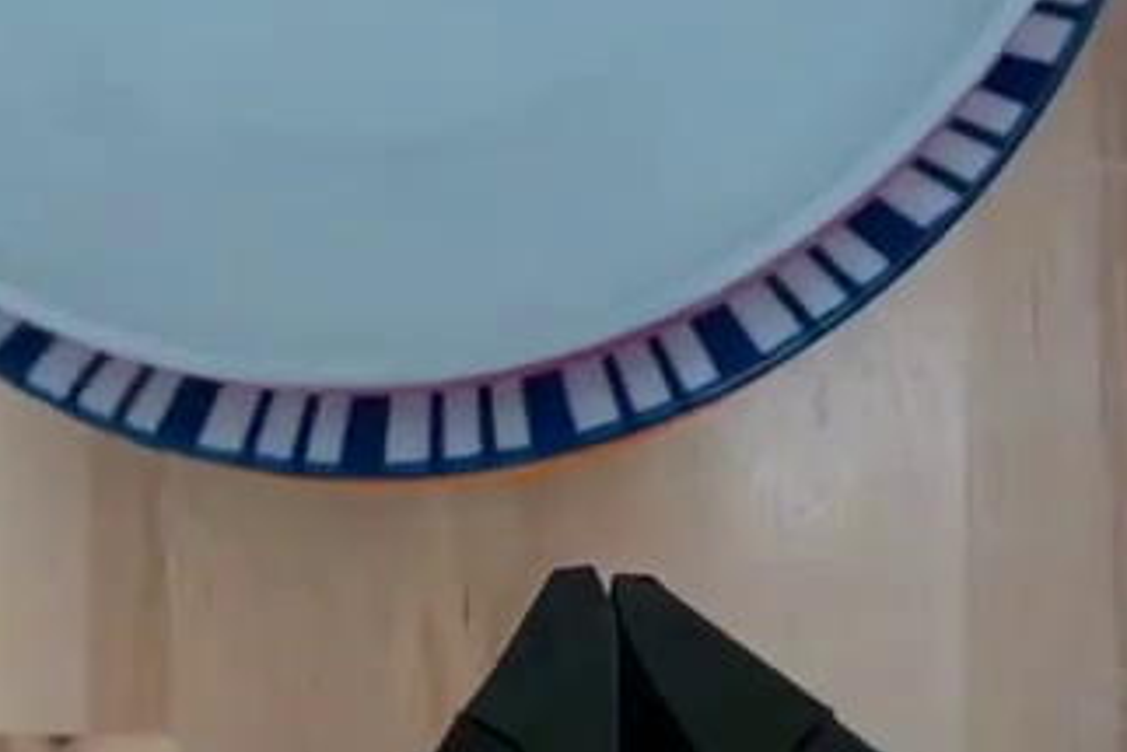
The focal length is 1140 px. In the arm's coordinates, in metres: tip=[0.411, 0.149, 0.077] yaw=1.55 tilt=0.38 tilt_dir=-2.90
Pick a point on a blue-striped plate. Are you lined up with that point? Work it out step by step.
Blue-striped plate: pixel (516, 417)
Spot straight below the gripper: (631, 547)
Error right in the picture ≈ -0.016 m
Error up in the picture ≈ 0.021 m
Picture right, in the arm's axes = (cos(yaw), sin(yaw)) = (cos(1.55), sin(1.55)) = (0.021, 1.000)
Picture up, in the arm's axes = (-sin(yaw), cos(yaw)) = (-1.000, 0.021)
Move = error right × picture right + error up × picture up = -0.016 × (0.021, 1.000) + 0.021 × (-1.000, 0.021) = (-0.021, -0.016) m
Goal = tip + move = (0.411, 0.149) + (-0.021, -0.016) = (0.390, 0.133) m
Distance to move = √((-0.021)² + (-0.016)²) = 0.026 m
Lined up (within 0.02 m)? 0.026 ≥ 0.02, so no
